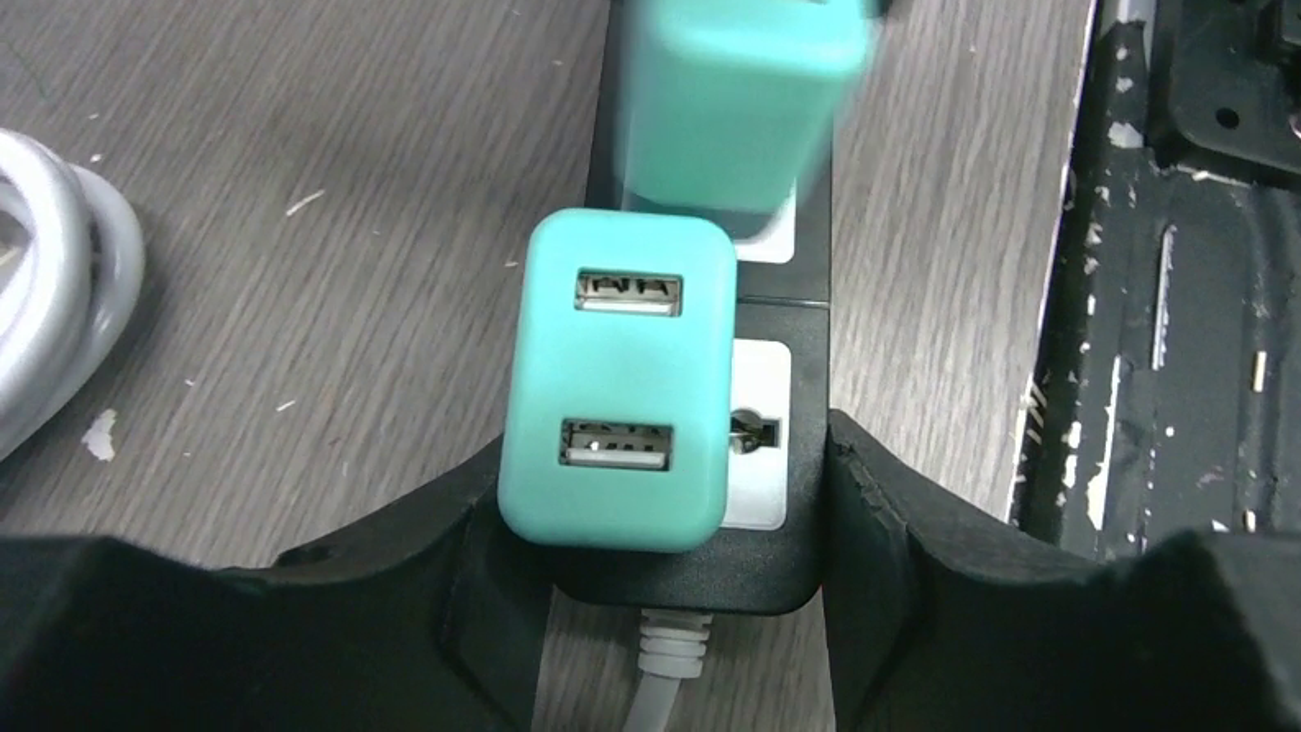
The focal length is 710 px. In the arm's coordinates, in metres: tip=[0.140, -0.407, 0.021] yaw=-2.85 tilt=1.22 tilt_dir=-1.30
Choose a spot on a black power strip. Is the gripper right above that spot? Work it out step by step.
Black power strip: pixel (763, 575)
Where the gripper would land: (683, 427)
Gap right in the picture ~ 0.013 m
Gap up in the picture ~ -0.030 m
Picture right, in the arm's axes = (cos(yaw), sin(yaw)) = (cos(-2.85), sin(-2.85)) = (-0.958, -0.287)
Picture up, in the arm's axes = (-sin(yaw), cos(yaw)) = (0.287, -0.958)
Move = gap right * picture right + gap up * picture up = 0.013 * (-0.958, -0.287) + (-0.030) * (0.287, -0.958) = (-0.021, 0.025) m
Goal = tip + move = (0.140, -0.407) + (-0.021, 0.025) = (0.119, -0.382) m
Distance to move = sqrt((-0.021)**2 + 0.025**2) = 0.033 m
Lined up (within 0.02 m)? 0.033 >= 0.02, so no
